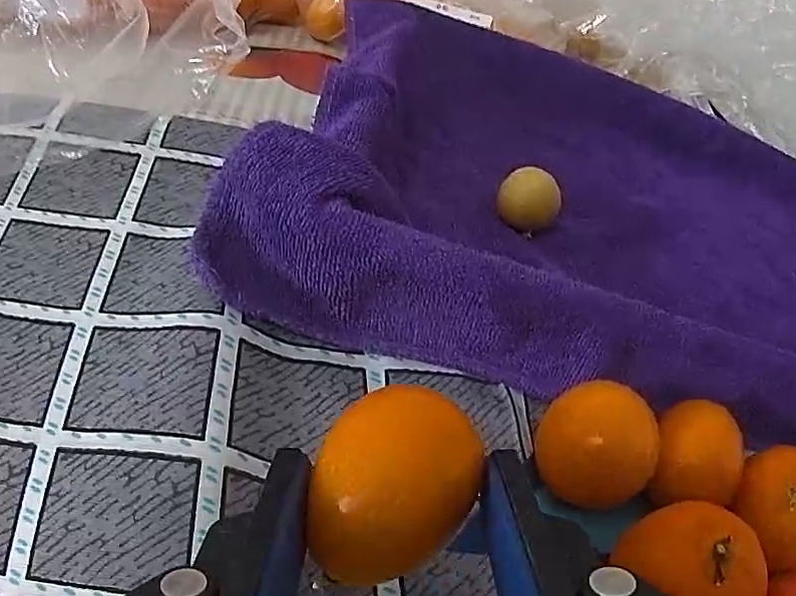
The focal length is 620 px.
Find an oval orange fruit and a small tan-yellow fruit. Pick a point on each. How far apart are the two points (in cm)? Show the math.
Oval orange fruit: at (396, 471), depth ≈ 10.5 cm
Small tan-yellow fruit: at (530, 195), depth ≈ 22.1 cm
Offset in the image plane ≈ 8.6 cm
Depth offset = 22.1 - 10.5 = 11.6 cm
Distance = sqrt(offset in the image plane^2 + depth offset^2) = sqrt(8.6^2 + 11.6^2) = 14.4 cm
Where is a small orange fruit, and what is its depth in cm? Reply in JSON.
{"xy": [597, 439], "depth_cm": 14.4}
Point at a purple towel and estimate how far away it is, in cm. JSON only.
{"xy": [697, 262], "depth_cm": 25.3}
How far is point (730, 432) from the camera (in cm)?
15.4
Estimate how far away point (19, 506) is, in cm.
11.6
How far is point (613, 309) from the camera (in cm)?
16.2
